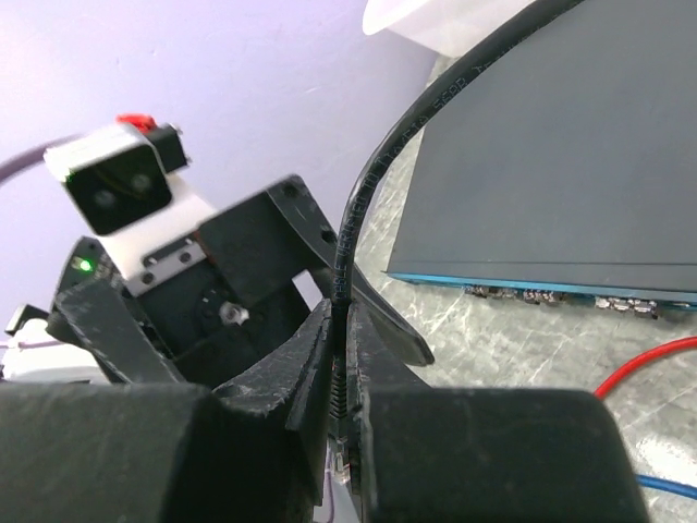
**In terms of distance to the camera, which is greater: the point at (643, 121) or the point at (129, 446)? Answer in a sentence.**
For the point at (643, 121) versus the point at (129, 446), the deeper object is the point at (643, 121).

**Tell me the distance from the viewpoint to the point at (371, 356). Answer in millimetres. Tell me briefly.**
The depth of the point at (371, 356) is 95 millimeters.

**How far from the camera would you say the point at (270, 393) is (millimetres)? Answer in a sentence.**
The distance between the lens and the point at (270, 393) is 74 millimeters.

